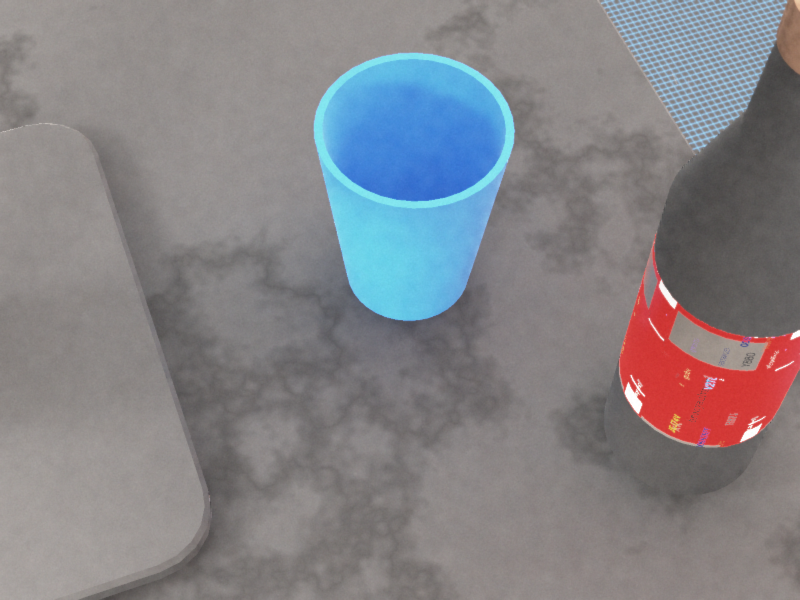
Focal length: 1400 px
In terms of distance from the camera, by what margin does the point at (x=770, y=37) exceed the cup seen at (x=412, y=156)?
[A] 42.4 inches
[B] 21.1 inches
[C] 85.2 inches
A

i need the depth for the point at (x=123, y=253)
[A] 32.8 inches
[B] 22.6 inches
B

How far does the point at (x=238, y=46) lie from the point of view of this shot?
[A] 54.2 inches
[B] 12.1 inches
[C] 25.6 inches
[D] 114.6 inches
C

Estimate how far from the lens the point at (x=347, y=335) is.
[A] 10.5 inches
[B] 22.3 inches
B

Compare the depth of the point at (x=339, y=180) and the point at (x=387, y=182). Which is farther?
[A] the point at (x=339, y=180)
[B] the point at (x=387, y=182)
B

